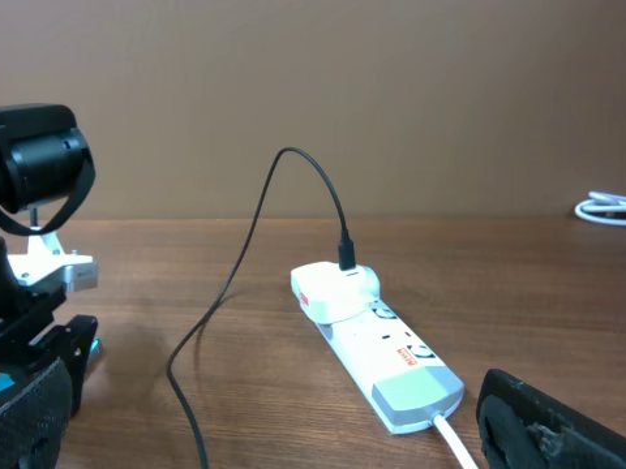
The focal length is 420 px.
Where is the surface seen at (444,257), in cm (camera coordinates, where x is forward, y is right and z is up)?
(52.7, 15.6, -2.8)

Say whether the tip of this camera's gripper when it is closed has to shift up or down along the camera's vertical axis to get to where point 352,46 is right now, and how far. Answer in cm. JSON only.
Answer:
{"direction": "up", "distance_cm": 27.4}

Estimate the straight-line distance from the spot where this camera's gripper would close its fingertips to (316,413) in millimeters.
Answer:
243

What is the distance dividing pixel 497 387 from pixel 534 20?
1.847ft

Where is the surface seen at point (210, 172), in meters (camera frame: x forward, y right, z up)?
(0.628, -0.155, 0.093)

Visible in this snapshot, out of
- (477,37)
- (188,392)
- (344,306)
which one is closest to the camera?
(188,392)

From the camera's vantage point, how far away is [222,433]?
0.300m

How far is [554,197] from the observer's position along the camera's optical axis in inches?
24.47

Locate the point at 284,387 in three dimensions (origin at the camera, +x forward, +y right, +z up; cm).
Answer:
(33.9, -2.3, -12.3)

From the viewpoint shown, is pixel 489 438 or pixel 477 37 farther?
pixel 477 37

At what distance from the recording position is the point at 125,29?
1.777 feet

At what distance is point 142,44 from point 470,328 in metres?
0.528

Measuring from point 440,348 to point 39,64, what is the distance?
2.080 ft

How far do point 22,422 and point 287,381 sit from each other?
0.288m

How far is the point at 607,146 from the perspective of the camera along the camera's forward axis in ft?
1.924

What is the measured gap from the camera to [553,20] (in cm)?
52.1

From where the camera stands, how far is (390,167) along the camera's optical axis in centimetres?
61.3

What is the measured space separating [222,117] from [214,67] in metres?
0.068

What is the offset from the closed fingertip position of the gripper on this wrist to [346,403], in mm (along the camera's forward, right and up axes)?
(231, 33, -94)

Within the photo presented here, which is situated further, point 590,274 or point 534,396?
point 590,274

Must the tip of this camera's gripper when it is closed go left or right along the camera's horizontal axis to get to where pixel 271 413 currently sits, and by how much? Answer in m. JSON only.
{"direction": "left", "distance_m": 0.022}

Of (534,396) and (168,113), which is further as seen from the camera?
(168,113)

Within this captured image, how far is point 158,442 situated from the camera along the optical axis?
0.293 m

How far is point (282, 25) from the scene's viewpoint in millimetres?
533

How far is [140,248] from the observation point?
0.569 m

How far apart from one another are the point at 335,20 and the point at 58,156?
0.392m

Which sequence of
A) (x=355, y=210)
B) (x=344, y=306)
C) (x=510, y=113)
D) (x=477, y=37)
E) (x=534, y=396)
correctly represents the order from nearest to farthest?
(x=534, y=396) < (x=344, y=306) < (x=477, y=37) < (x=510, y=113) < (x=355, y=210)
